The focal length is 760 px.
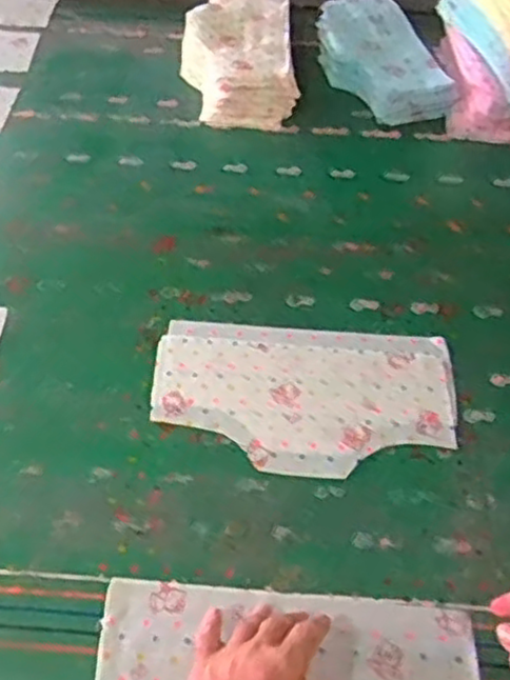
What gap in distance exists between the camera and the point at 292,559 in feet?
2.370

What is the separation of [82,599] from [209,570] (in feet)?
0.386

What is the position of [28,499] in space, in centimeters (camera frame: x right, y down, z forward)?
(-22.3, 15.7, 73.7)

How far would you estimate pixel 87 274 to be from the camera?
3.062 ft

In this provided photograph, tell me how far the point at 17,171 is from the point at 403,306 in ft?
1.835

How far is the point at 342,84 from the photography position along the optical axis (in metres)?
1.241

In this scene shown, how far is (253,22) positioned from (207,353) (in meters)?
0.655

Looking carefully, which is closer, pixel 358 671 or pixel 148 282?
pixel 358 671

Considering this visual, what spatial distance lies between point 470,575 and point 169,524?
0.287 m

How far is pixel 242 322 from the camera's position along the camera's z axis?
90.8cm

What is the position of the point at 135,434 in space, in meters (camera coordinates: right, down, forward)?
(-0.125, 0.098, 0.788)

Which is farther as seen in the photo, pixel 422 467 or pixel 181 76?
pixel 181 76

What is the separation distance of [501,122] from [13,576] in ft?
3.130

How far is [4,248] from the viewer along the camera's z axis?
3.051ft

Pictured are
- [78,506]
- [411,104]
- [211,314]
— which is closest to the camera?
[78,506]

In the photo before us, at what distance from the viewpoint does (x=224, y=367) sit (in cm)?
86.0

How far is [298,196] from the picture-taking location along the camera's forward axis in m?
1.064

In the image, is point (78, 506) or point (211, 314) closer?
point (78, 506)

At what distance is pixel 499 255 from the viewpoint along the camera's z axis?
1.028m

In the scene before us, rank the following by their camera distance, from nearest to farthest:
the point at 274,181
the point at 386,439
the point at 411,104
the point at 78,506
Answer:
the point at 78,506 → the point at 386,439 → the point at 274,181 → the point at 411,104

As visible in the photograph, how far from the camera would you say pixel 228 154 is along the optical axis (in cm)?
110.8

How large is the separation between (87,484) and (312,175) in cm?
56.3

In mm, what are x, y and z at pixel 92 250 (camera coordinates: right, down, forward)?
(-209, -116, 957)
